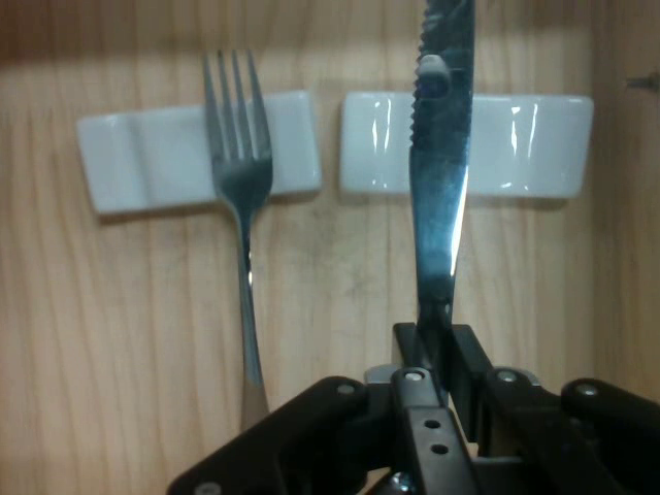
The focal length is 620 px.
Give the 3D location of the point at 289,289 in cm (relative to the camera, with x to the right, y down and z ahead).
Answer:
(-2.0, 2.1, 30.8)

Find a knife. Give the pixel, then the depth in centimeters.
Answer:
(441, 185), 17.1 centimeters

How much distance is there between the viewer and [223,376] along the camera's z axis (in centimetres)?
31.4

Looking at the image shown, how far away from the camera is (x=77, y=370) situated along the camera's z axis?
0.32 m

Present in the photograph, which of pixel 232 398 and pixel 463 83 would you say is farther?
pixel 232 398

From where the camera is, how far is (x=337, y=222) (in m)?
0.30

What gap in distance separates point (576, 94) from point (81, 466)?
0.998 ft

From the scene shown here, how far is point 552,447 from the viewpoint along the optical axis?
0.337ft

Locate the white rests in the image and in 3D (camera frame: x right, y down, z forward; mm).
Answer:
(535, 145), at (91, -45, 279)

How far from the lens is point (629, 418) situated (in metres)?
0.12

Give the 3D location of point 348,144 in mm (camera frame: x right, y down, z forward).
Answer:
(8, -47, 284)

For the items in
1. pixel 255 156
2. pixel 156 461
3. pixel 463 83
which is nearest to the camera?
pixel 463 83

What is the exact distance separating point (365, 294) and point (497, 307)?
6.4cm

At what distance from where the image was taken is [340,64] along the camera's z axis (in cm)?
29.7

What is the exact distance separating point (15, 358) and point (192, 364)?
0.292ft

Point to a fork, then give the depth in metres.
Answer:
[241,196], 0.284 metres

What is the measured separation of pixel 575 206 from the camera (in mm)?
298

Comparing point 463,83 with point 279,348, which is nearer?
point 463,83

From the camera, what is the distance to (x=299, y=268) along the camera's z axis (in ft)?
1.01

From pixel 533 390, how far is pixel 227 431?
21.8 cm
